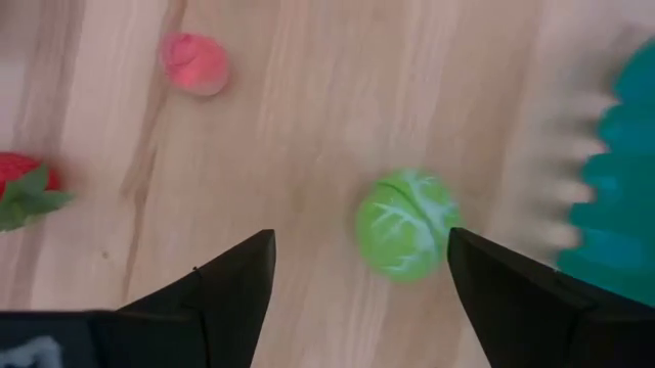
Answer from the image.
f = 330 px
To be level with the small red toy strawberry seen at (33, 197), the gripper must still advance 4.5 cm.
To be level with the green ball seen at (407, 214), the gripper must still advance 3.4 cm.
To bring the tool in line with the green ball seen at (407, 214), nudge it right.
